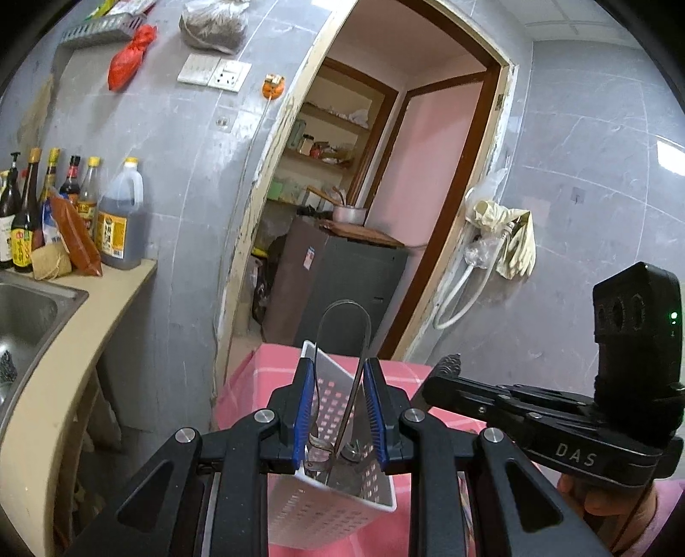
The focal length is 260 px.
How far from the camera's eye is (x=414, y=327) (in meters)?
1.03

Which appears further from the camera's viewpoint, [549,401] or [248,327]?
[248,327]

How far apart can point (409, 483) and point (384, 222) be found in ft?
5.11

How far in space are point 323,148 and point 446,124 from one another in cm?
94.3

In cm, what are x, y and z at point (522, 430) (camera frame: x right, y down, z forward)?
(7.9, 5.6, 8.2)

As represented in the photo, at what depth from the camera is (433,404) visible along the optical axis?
0.14 metres

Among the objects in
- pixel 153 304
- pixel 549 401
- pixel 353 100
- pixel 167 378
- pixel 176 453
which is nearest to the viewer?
pixel 176 453

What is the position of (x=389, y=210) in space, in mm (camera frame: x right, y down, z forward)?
(326, -563, 1605)

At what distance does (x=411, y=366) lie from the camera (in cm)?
53.0

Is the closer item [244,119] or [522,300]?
[244,119]

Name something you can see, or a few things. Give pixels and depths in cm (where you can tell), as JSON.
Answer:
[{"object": "white perforated basket", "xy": [343, 510], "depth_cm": 10.8}, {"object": "steel utensil", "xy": [355, 385]}, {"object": "grey refrigerator", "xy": [338, 283], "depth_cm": 121.4}]

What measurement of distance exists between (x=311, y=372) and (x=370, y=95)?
2.27 m

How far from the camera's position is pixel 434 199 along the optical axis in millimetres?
1237

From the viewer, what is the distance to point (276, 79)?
1.469 ft

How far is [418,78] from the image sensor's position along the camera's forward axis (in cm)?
140.4

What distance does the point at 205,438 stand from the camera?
7.0cm

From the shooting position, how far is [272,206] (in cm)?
179.9

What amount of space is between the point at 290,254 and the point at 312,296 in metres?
0.36
